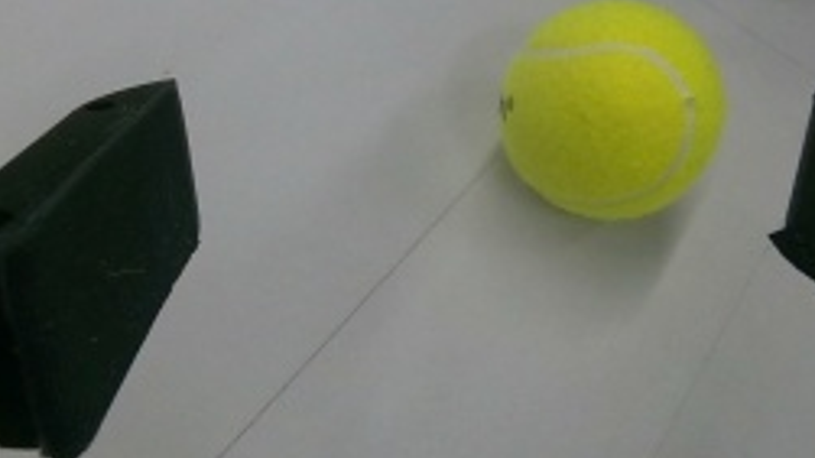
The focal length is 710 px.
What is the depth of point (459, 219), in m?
0.225
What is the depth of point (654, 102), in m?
0.186
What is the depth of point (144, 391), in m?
0.181
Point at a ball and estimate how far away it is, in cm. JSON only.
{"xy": [612, 108], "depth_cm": 18.7}
